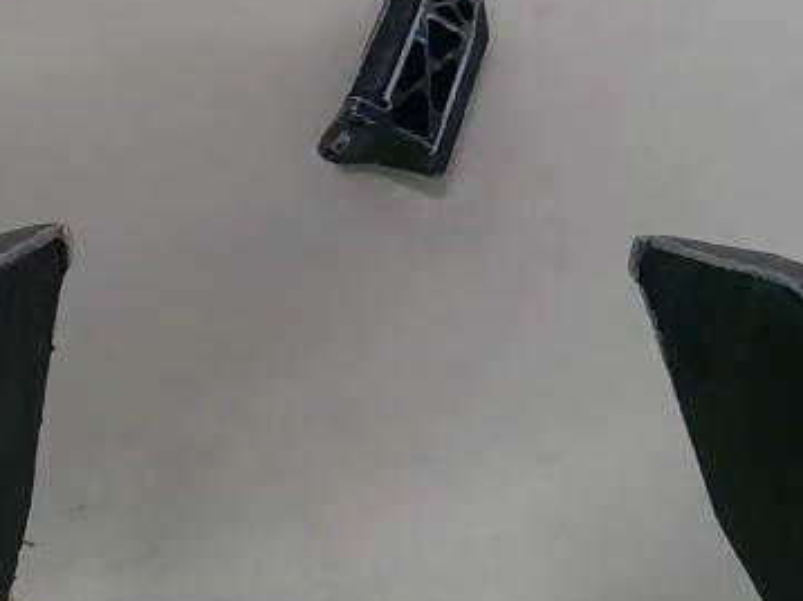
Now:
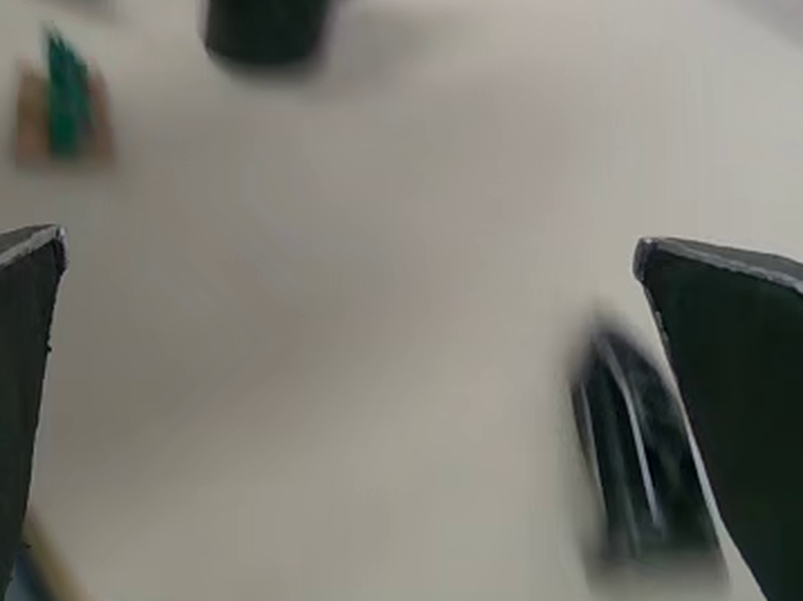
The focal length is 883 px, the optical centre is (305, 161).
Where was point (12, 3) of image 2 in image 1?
out of view
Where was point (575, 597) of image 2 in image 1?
[283, 138]
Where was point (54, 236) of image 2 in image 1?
on the gripper
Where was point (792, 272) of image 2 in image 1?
on the gripper
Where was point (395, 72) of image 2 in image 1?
out of view
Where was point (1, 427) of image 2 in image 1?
on the gripper
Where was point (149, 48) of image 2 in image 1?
out of view
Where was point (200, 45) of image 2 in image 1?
out of view
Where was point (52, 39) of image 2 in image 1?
out of view
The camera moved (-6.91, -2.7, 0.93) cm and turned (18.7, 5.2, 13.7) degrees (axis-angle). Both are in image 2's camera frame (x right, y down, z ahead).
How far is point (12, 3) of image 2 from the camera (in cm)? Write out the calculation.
In image 1: out of view, so can't triangulate
Estimated depth ≈ 31.9 cm
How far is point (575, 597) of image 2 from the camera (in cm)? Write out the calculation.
In image 1: (283, 138)
Lens distortion: small
Corrected for the turn = (283, 138) rotated by (-18.7, -5.2, -13.7) degrees = (230, 449)
Parallax in x = 230 − 575 = -345 px
Pixels from centre = 230 − 305 = -75 px
Depth = (focal length × move right − pixels from centre × move ahead) ÷ parallax = (883 × (-6.91) − (-75) × 0.93) ÷ (-345) = (-6101.53 − (-69.75)) ÷ (-345) = -6031.78 ÷ (-345) = 17.5 cm
